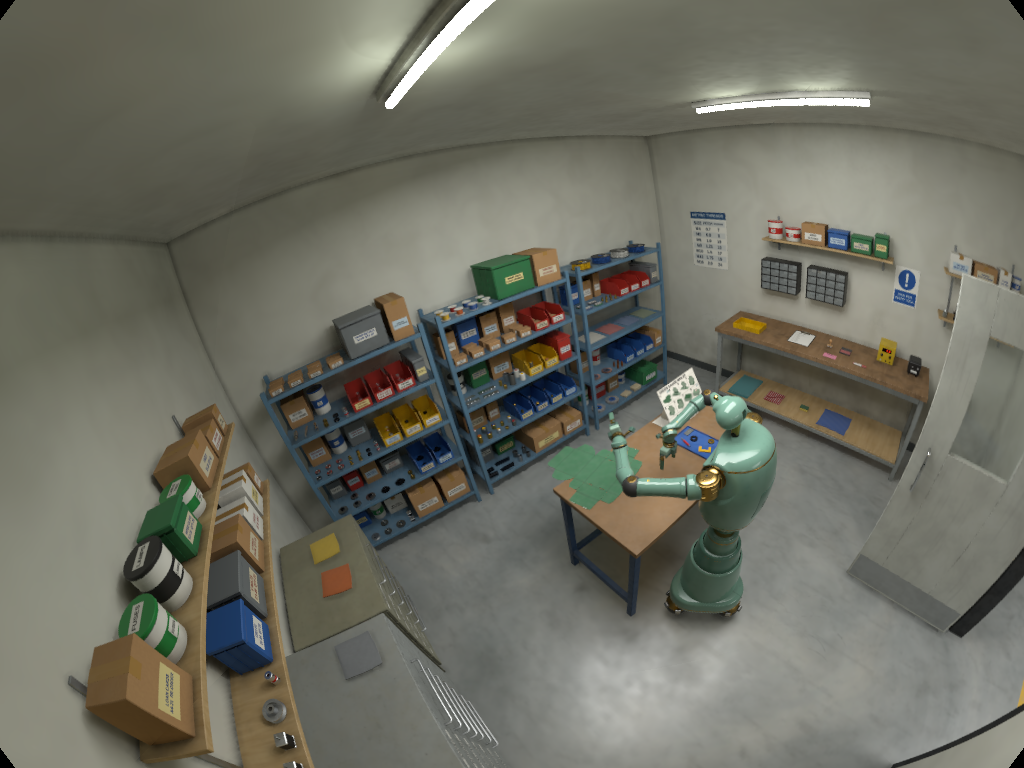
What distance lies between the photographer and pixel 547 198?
318.3 centimetres

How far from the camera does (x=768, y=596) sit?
1813mm

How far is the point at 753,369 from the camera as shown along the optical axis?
12.338 feet

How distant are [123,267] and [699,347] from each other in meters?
5.35

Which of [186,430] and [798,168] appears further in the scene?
[798,168]

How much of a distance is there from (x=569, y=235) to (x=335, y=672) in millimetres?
3719

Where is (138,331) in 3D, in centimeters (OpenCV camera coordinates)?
(-174.1, -24.5, 113.9)

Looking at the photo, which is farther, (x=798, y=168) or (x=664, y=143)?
(x=664, y=143)

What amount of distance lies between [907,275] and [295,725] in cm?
452.5

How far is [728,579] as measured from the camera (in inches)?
64.07

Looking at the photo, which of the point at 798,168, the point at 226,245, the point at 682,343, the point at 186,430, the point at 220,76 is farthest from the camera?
the point at 682,343

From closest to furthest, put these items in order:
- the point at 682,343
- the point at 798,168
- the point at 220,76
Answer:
the point at 220,76 → the point at 798,168 → the point at 682,343

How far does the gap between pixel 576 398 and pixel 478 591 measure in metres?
2.38

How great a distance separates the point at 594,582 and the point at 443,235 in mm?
2822

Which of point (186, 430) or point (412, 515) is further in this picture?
point (412, 515)

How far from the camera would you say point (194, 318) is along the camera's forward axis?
77.38 inches

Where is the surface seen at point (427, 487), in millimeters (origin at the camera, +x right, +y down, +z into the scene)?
(-691, 846, 2967)

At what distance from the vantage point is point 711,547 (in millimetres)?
1643

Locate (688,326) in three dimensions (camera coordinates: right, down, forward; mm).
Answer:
(2221, -724, 4377)

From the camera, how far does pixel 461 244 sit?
114.68 inches

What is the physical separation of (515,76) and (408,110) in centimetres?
49.6

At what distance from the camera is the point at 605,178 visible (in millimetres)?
3448

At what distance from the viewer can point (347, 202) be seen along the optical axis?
2331mm
